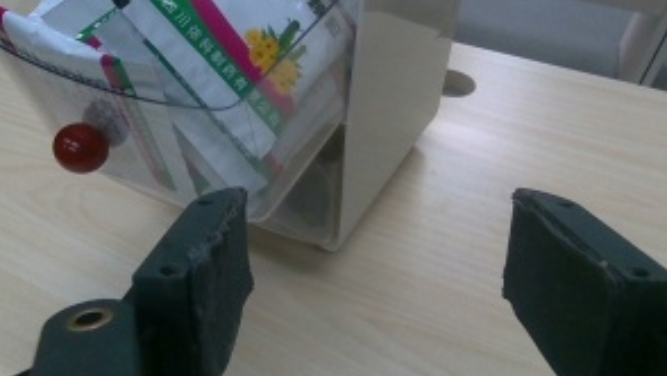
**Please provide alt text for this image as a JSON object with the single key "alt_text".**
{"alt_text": "A robotic gripper facing a tabletop container with a clear, tilted front filled with printed packets."}

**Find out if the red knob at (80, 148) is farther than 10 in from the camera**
no

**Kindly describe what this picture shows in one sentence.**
Two dark gripper fingers extend over a light wood-grain table, on which stands a pale container with a transparent, open front compartment holding printed packets.

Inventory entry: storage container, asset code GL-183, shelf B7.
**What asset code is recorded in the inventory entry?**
GL-183

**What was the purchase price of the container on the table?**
The photo cannot tell.

